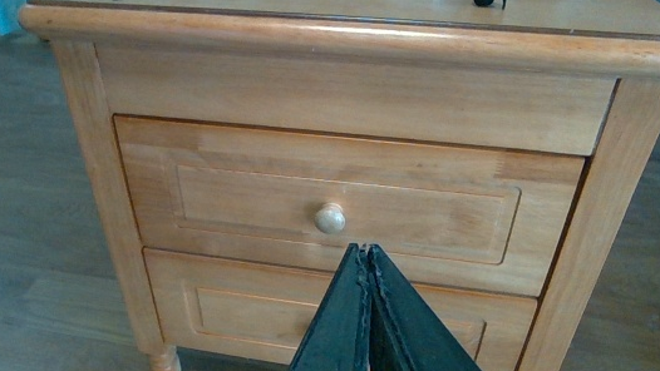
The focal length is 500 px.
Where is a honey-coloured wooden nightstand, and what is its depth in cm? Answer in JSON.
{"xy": [348, 88], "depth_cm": 36.1}
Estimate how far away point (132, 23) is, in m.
0.353
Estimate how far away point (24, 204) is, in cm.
96.3
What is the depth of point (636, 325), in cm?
71.5
